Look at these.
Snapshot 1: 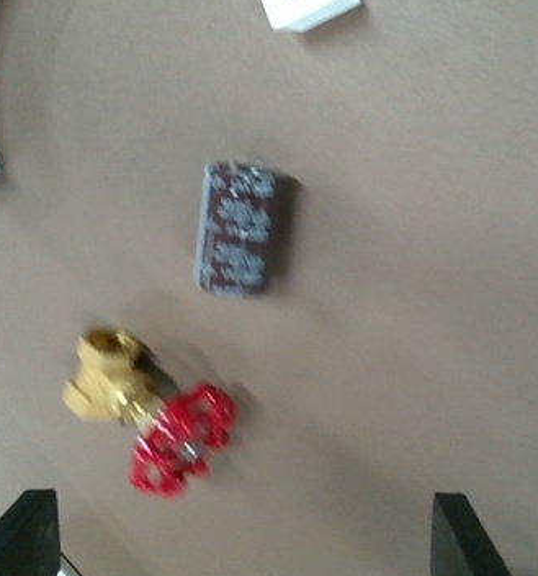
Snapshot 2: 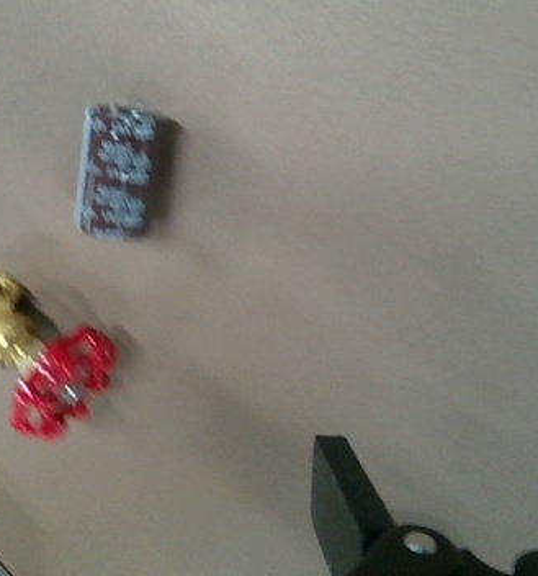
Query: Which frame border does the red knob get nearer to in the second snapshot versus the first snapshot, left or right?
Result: Left
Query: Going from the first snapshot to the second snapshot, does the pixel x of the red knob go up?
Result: No
